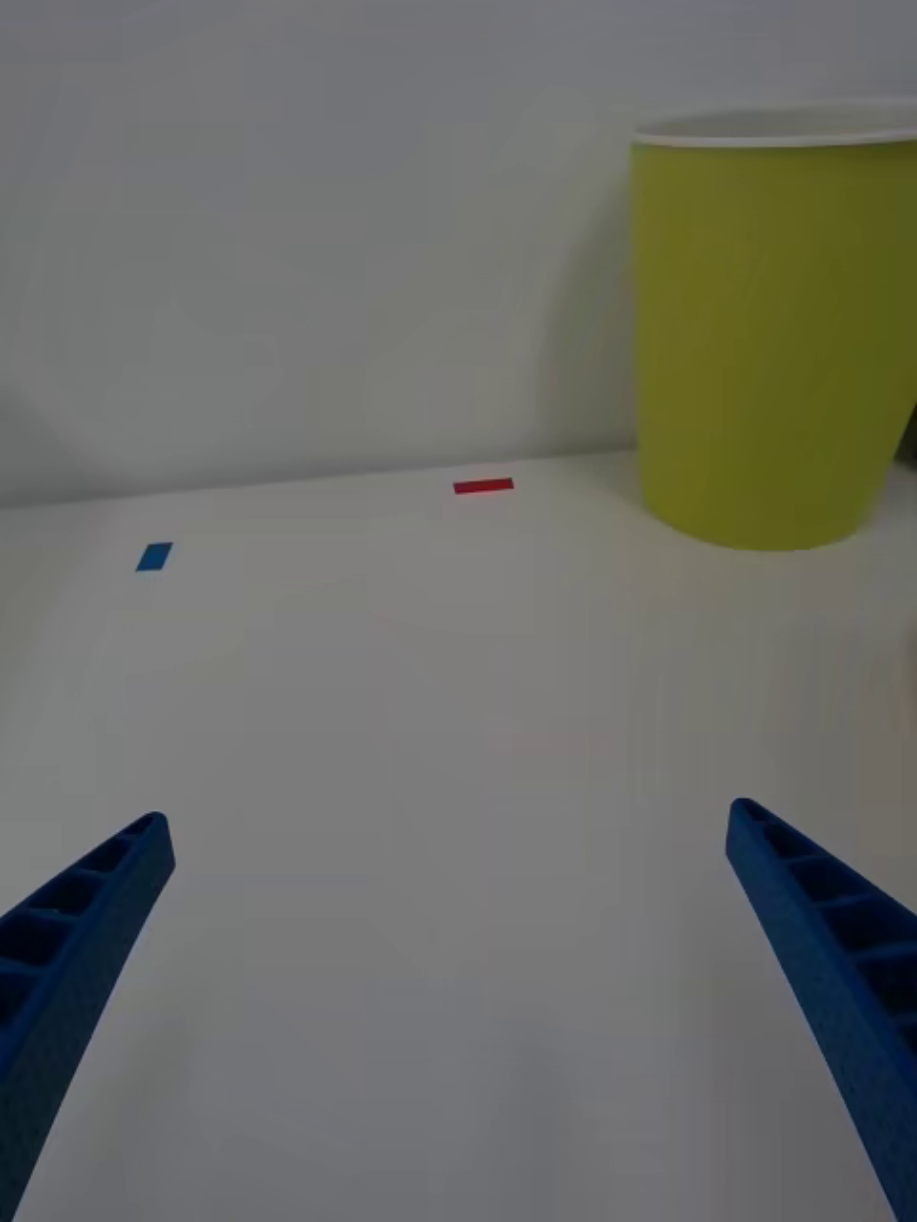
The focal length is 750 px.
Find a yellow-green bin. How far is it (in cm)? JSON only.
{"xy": [776, 346], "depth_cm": 39.5}
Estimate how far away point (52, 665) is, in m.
0.44
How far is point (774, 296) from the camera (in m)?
0.38
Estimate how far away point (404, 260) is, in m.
0.53
